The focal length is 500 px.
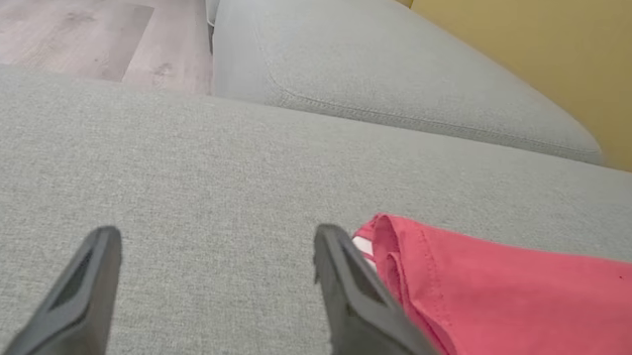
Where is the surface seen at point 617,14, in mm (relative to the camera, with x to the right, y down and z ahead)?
(495, -271, 930)

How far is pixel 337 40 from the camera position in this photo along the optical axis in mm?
844

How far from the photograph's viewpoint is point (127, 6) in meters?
2.153

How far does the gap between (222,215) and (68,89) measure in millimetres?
221

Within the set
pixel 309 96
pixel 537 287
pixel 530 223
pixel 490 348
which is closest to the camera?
pixel 490 348

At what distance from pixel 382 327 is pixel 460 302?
0.170 meters

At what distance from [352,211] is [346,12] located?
2.727 feet

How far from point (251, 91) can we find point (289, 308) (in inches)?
21.75

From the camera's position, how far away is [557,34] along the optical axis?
1052 millimetres

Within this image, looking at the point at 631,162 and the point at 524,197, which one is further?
the point at 631,162

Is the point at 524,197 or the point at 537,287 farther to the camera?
the point at 524,197

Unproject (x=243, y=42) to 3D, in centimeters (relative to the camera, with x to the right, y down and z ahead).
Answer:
(-13.9, -25.9, 94.7)

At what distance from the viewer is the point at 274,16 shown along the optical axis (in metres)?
0.976

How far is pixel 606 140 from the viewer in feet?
2.940

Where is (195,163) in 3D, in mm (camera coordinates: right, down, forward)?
(-83, -10, 331)

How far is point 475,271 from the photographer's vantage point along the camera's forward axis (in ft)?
0.817

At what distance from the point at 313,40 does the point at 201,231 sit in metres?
0.614

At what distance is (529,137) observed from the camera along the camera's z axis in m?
0.774

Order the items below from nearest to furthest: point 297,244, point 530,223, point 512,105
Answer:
point 297,244 < point 530,223 < point 512,105

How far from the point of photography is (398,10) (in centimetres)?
132.3

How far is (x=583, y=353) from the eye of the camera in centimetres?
23.4

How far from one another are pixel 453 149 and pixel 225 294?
32.2cm

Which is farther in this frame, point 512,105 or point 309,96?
point 512,105
